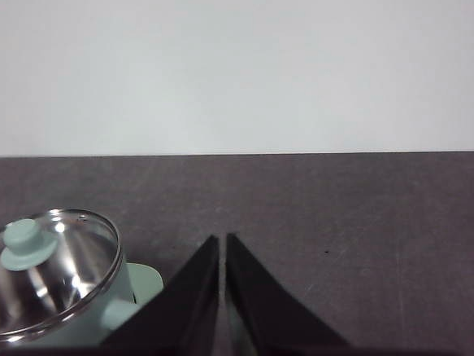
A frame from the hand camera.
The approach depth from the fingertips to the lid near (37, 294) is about 0.195 metres.
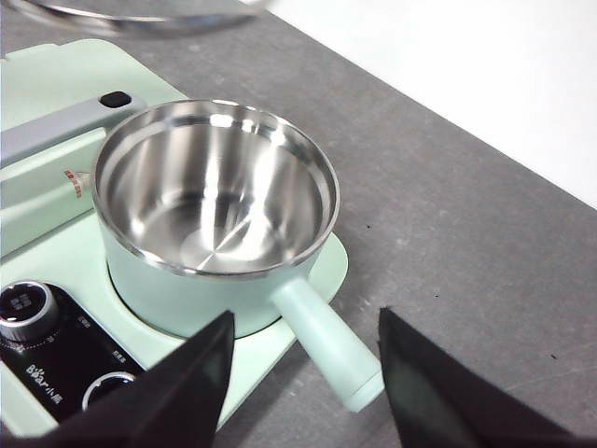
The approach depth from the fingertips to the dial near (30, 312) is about 0.114 metres.
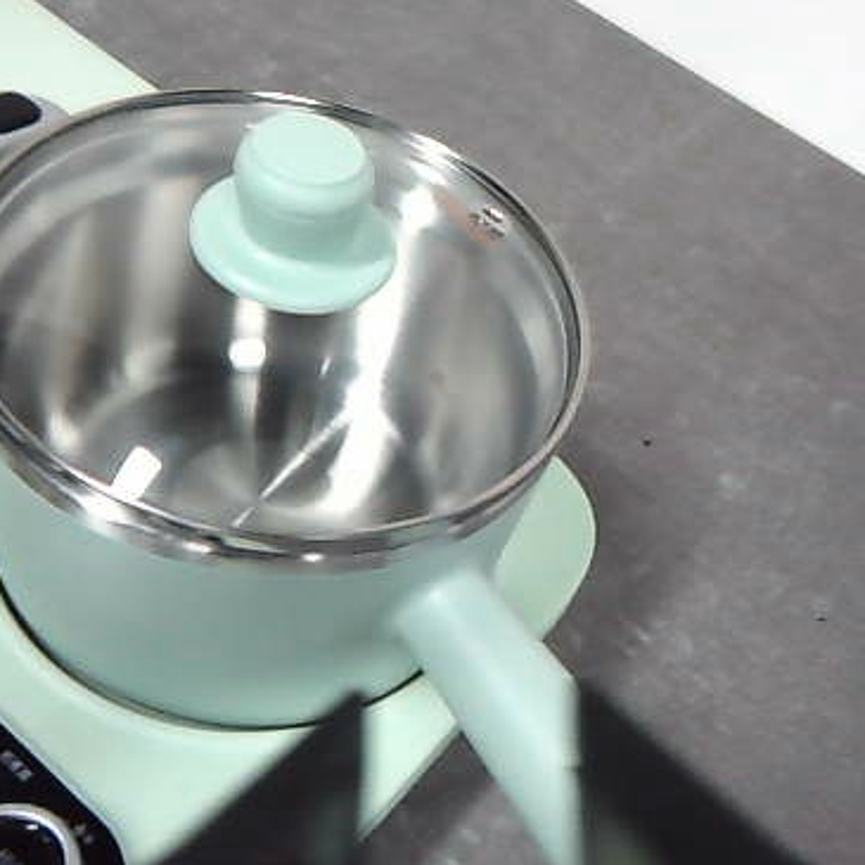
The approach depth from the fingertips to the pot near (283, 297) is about 0.137 metres.
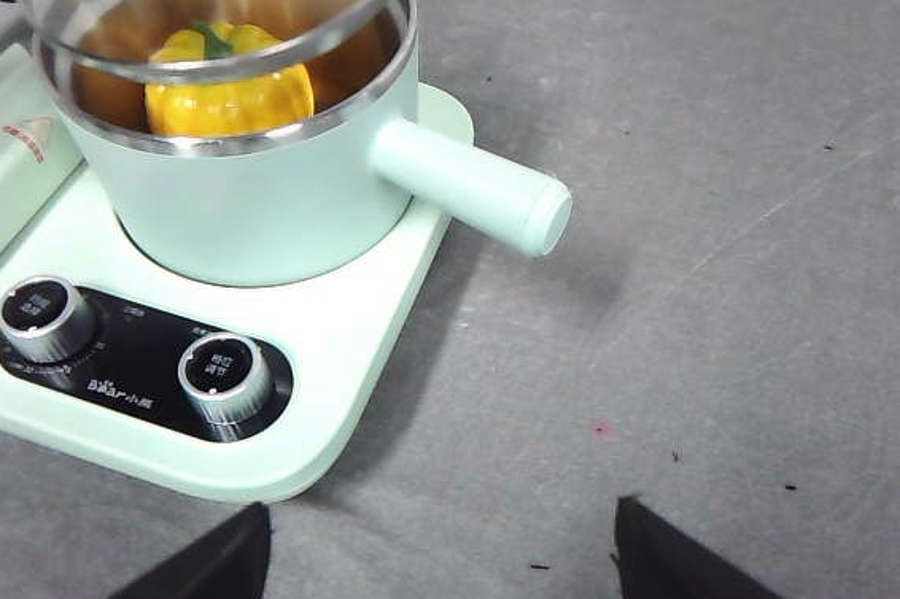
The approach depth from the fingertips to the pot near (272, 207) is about 0.190 metres.
